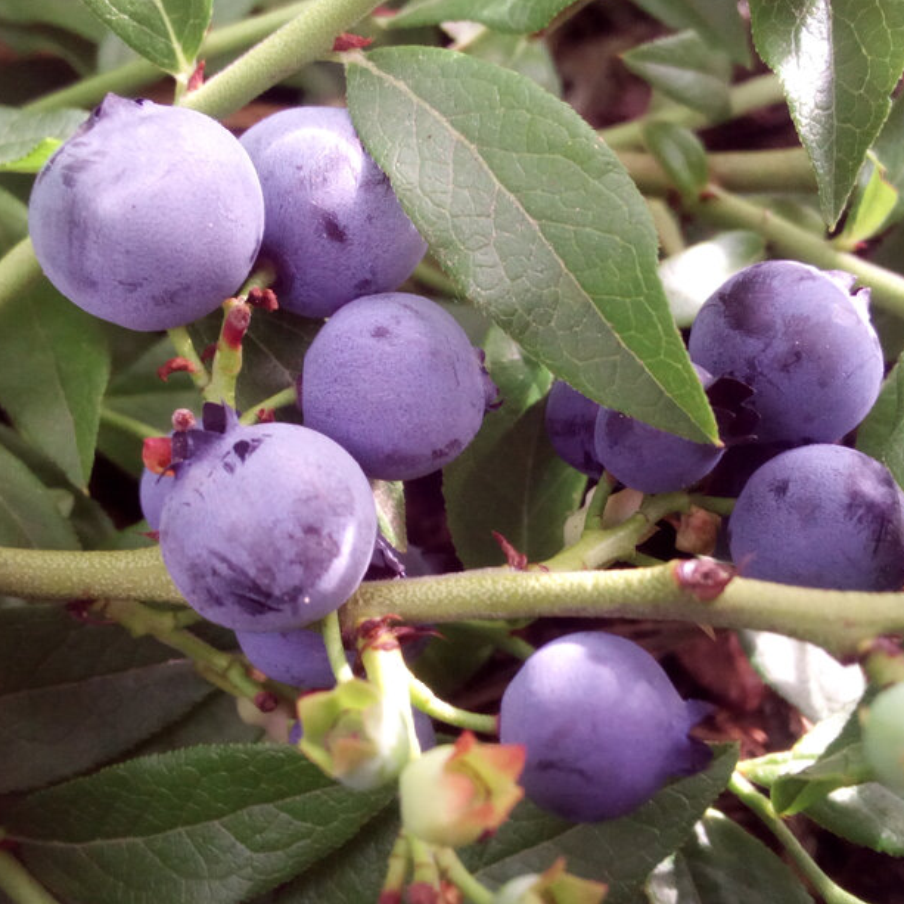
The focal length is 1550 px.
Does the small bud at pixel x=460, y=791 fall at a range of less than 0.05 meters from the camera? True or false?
false
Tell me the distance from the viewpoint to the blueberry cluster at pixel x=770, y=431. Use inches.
4.2 inches
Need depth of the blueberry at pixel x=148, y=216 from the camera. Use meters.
0.097 meters
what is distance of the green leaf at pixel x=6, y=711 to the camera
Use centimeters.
12.5 centimeters
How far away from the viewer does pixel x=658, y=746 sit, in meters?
0.094 meters
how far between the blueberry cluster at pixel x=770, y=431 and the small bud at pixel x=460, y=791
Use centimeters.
3.9 centimeters
